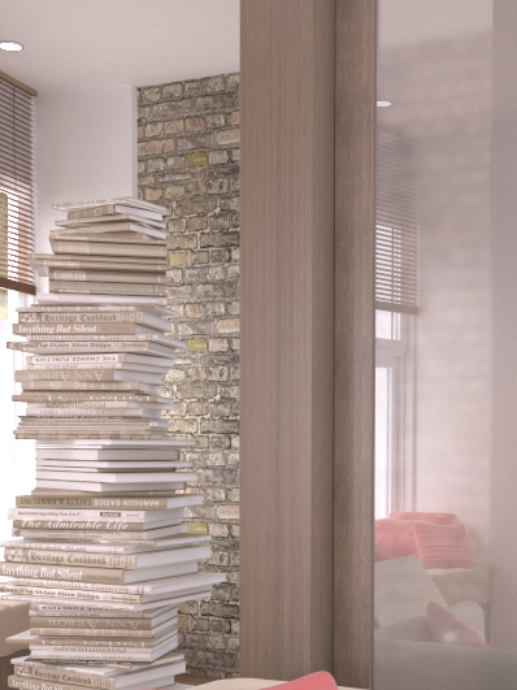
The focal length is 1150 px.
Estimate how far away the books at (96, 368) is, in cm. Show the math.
Opposite edges: (25, 366), (170, 370)
Physical span ≈ 48.4 cm
Span in pixels = √((170 − 25)² + (370 − 366)²) = 145 px
Depth = focal length × physical span / span in pixels = 1150 × 48.4 / 145 = 383.9 cm
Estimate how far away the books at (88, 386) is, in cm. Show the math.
Opposite edges: (18, 383), (159, 386)
Physical span ≈ 47.3 cm
Span in pixels = √((159 − 18)² + (386 − 383)²) = 141 px
Depth = focal length × physical span / span in pixels = 1150 × 47.3 / 141 = 385.8 cm
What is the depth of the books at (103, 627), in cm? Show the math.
Opposite edges: (31, 629), (177, 624)
Physical span ≈ 48.6 cm
Span in pixels = √((177 − 31)² + (629 − 624)²) = 146 px
Depth = focal length × physical span / span in pixels = 1150 × 48.6 / 146 = 382.8 cm
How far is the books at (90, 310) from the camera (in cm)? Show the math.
Opposite edges: (19, 307), (146, 314)
Physical span ≈ 42.5 cm
Span in pixels = √((146 − 19)² + (314 − 307)²) = 127 px
Depth = focal length × physical span / span in pixels = 1150 × 42.5 / 127 = 384.8 cm
